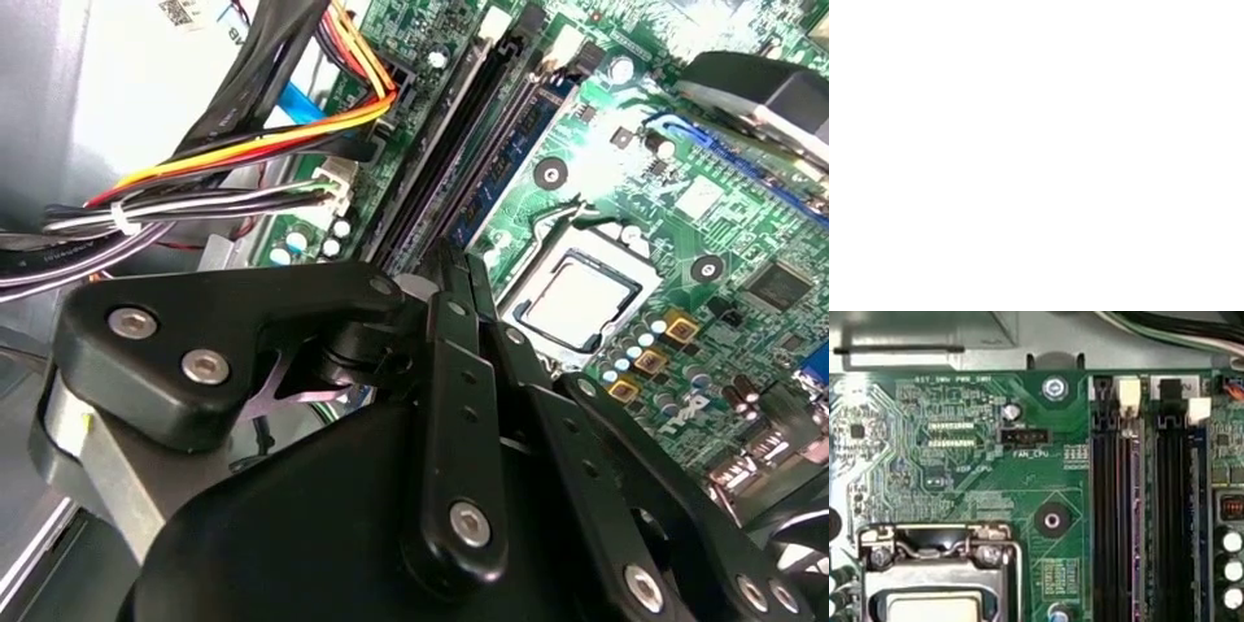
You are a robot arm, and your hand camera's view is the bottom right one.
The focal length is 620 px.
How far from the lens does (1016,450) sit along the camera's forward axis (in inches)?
8.16

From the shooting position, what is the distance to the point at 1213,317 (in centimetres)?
21.0

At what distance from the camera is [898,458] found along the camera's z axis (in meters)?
0.21

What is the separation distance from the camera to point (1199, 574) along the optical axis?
191 mm

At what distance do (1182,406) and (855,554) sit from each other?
0.12 m

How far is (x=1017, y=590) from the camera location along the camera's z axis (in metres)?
0.21

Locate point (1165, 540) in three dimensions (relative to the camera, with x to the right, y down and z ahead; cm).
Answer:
(4.1, 2.4, 19.5)

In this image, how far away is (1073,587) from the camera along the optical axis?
0.678ft

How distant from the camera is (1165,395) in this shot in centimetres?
19.5

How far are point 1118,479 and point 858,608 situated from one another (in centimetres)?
9.5

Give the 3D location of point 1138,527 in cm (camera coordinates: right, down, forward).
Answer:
(3.3, 2.0, 19.8)

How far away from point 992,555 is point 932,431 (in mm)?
46

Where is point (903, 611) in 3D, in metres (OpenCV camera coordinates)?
(-0.042, 0.046, 0.204)

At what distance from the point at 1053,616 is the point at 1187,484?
0.202 feet

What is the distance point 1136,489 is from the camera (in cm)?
19.8

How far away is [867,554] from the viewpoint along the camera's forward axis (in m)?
0.21

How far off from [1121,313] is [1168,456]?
1.91 inches

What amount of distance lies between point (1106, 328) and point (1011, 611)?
101 millimetres
